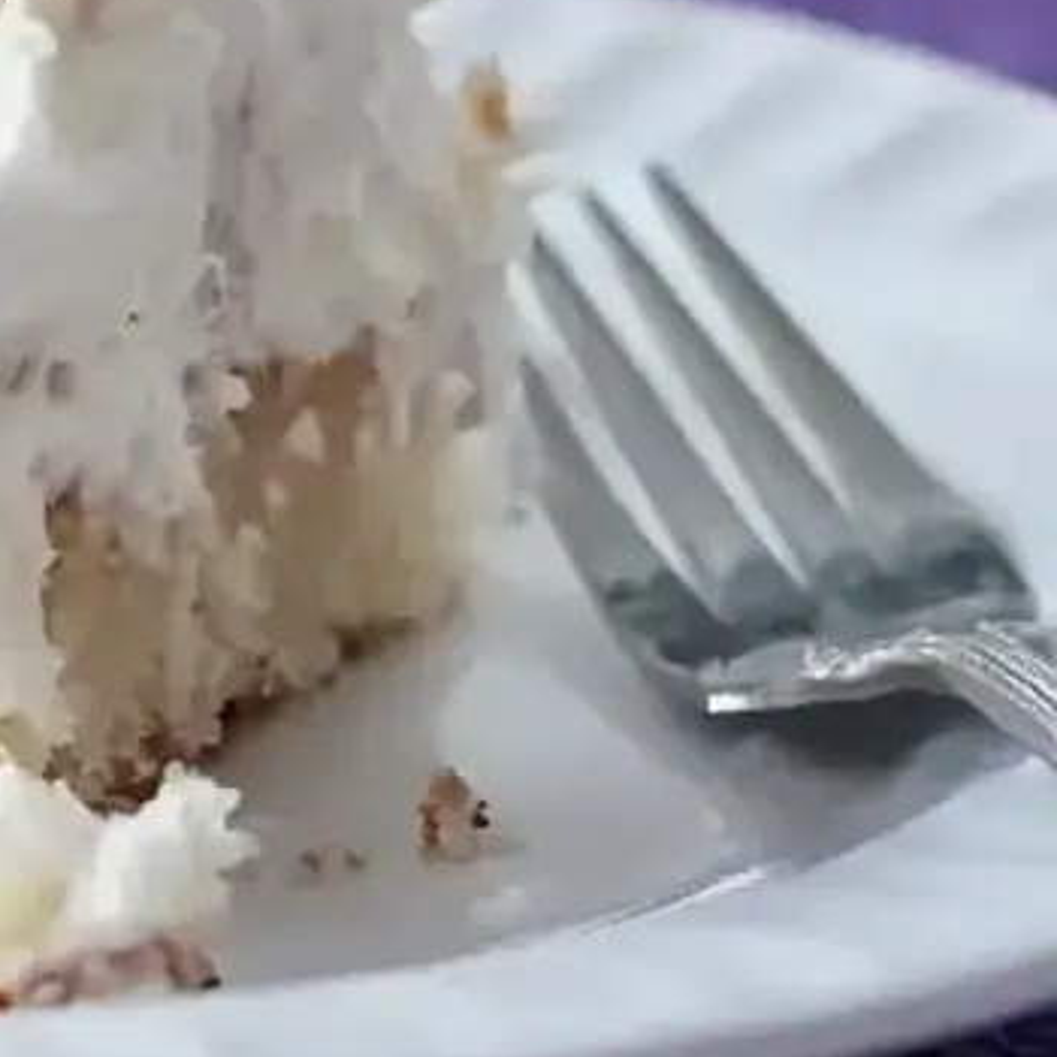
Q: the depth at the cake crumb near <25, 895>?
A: Around 38cm
